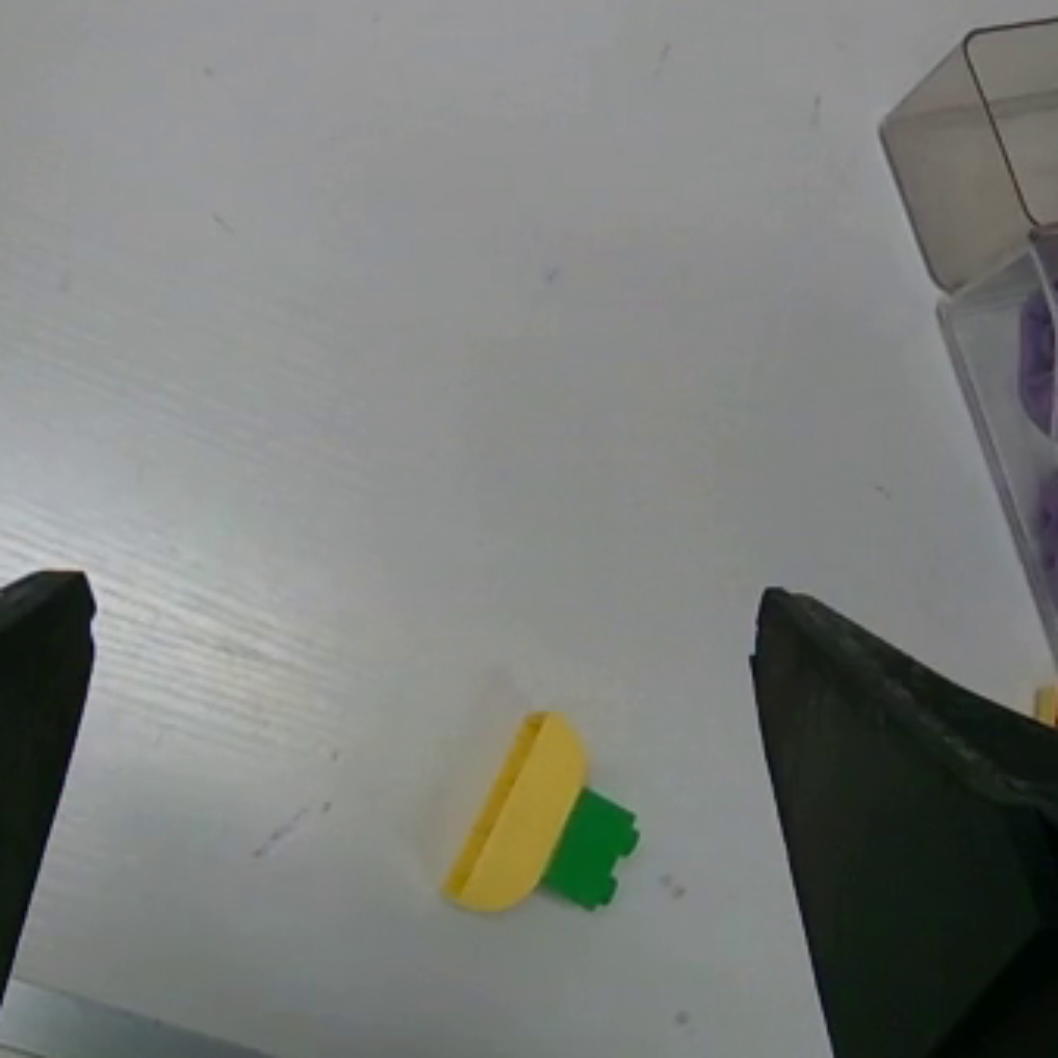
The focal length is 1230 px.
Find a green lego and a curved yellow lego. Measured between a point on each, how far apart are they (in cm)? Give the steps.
Green lego: pixel (600, 834), depth ≈ 36.8 cm
Curved yellow lego: pixel (504, 859), depth ≈ 36.0 cm
Offset in the image plane ≈ 3.0 cm
Depth offset = 36.8 - 36.0 = 0.8 cm
Total distance = √(offset in the image plane² + depth offset²) = √(3.0² + 0.8²) = 3.1 cm
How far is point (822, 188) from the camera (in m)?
0.468
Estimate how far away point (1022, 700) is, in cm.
43.8
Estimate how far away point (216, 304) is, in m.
0.410
